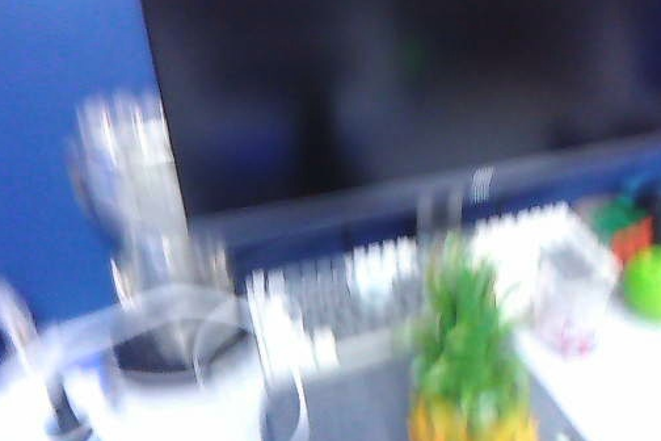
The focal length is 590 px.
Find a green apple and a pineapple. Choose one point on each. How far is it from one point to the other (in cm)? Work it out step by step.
Green apple: pixel (659, 278), depth: about 67.0 cm
Pineapple: pixel (472, 425), depth: about 40.8 cm
Difference in the image plane: about 25.6 cm
Depth difference = 67.0 - 40.8 = 26.2 cm
Total distance = sqrt(difference in the image plane^2 + depth difference^2) = sqrt(25.6^2 + 26.2^2) = 36.6 cm
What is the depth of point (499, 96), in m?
0.598
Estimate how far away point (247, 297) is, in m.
0.689
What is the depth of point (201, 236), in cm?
57.0
